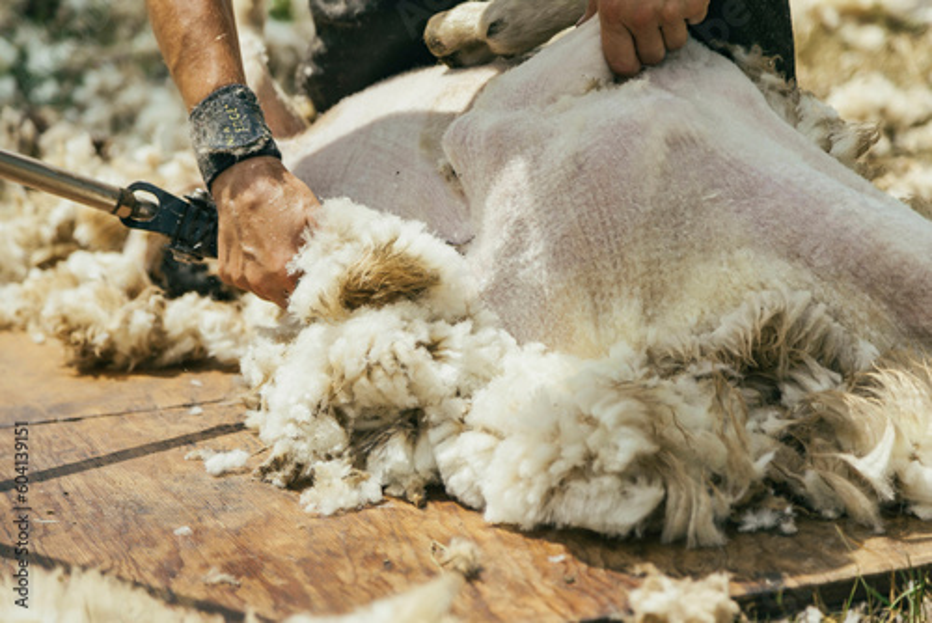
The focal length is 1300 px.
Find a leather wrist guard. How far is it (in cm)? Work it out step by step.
Position in the image: (230, 131)
Opposite edges: (204, 181), (248, 90)
Size in the image = √((248 − 204)² + (181 − 90)²) = 101 px
Real size ≈ 8.2 cm
Distance = focal length × real size / size in the image = 1300 × 8.2 / 101 = 105.5 cm
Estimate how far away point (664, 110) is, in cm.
95.6
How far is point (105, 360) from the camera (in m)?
1.22
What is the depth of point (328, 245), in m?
0.98
